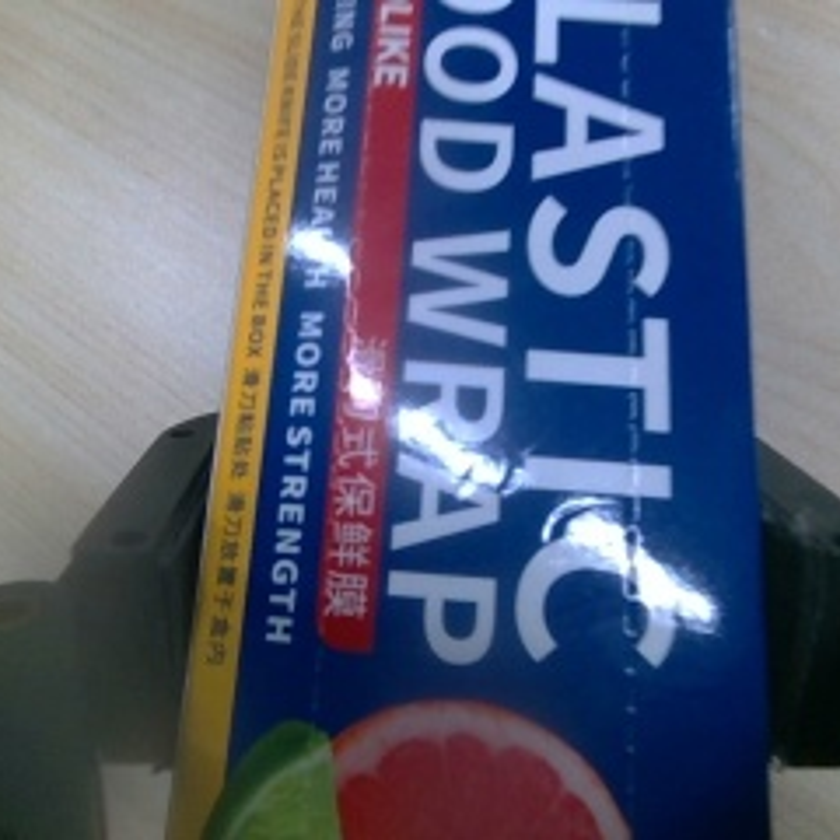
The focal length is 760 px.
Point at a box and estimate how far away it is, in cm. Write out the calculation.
Pixel: (477, 635)
Opposite edges: (222, 419), (750, 419)
Size in pixels = 750 - 222 = 528 px
Real size: about 4.2 cm
Distance from the camera = focal length * real size / size in pixels = 760 * 4.2 / 528 = 6.0 cm
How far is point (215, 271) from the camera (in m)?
0.135
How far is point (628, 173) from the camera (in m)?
0.065
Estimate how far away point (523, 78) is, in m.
0.068
